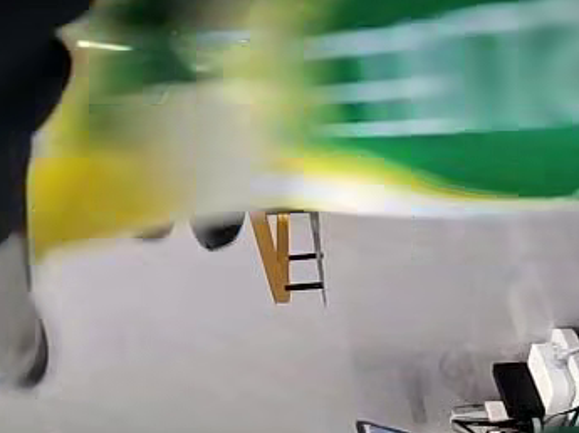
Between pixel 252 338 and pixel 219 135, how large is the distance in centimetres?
64.5

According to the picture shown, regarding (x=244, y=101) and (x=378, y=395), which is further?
(x=378, y=395)

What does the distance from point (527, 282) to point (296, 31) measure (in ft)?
2.052

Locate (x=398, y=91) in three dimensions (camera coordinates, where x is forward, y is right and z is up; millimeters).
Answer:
(116, 21, 26)

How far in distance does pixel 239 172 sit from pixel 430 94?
0.053 meters

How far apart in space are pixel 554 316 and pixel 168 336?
487 mm

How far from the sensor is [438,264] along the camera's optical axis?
644mm

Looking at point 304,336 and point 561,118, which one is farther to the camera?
point 304,336

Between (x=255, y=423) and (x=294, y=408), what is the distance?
0.306 ft

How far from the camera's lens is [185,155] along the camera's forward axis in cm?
14.5

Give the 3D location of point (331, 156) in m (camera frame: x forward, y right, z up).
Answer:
(0.132, 0.009, 0.014)

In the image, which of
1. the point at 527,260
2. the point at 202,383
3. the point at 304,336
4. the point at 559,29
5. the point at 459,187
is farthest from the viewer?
the point at 202,383

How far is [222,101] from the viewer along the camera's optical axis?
0.447 ft

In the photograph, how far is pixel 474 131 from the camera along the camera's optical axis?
0.371ft

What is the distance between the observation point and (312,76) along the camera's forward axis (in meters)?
0.125

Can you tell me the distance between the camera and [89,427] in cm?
98.1

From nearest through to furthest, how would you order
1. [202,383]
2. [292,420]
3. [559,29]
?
[559,29], [202,383], [292,420]

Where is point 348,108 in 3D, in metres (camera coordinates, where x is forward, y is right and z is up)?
(0.125, 0.013, 0.024)

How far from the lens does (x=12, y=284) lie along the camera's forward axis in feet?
0.416

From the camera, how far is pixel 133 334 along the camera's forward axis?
0.735 m

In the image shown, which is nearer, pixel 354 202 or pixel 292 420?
pixel 354 202

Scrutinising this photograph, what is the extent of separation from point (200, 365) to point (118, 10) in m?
0.739

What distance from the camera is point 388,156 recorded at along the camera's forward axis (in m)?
0.126
